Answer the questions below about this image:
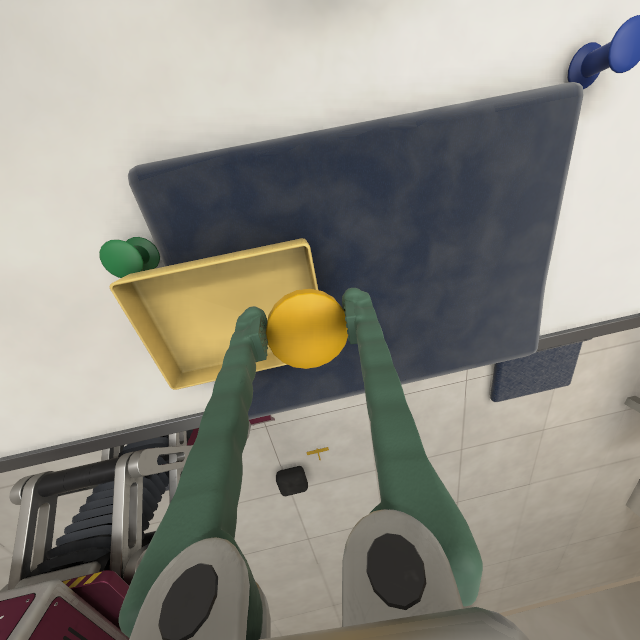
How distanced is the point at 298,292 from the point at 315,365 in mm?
53

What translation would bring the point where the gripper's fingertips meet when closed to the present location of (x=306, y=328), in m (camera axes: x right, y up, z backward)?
(0.002, -0.009, 0.014)

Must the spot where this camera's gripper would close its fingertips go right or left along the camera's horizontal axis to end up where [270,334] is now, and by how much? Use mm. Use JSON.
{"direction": "left", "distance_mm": 22}

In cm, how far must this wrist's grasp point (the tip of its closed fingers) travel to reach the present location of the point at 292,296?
2.4

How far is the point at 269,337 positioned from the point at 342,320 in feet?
0.161

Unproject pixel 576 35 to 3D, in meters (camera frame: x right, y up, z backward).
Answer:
(0.280, 0.311, -0.269)

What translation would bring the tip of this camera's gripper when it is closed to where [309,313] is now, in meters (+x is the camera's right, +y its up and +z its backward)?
(0.004, 0.001, 0.018)

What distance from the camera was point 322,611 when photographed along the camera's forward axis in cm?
240.6

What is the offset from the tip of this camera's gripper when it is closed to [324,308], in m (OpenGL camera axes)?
(0.013, 0.004, 0.017)

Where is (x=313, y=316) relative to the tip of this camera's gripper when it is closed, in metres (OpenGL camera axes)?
(0.006, -0.001, 0.016)

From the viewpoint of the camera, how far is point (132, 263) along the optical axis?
10.42 inches

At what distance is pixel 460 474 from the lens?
179.9 centimetres

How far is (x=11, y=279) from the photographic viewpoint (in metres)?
0.298

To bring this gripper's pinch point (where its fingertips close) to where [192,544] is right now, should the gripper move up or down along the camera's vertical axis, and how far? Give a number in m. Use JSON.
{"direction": "down", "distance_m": 0.048}

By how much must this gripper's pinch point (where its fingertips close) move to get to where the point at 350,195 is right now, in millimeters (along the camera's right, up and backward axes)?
(44, 135, -100)

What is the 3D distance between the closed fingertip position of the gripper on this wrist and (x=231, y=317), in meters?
0.164

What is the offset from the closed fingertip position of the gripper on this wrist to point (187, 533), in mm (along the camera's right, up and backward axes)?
(-18, -49, 120)

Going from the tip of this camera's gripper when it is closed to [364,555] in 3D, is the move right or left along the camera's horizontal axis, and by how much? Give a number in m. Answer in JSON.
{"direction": "right", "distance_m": 0.018}

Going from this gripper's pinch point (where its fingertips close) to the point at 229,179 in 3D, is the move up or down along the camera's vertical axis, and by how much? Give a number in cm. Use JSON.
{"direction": "up", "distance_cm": 14.2}

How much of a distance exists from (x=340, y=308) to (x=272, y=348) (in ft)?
0.171
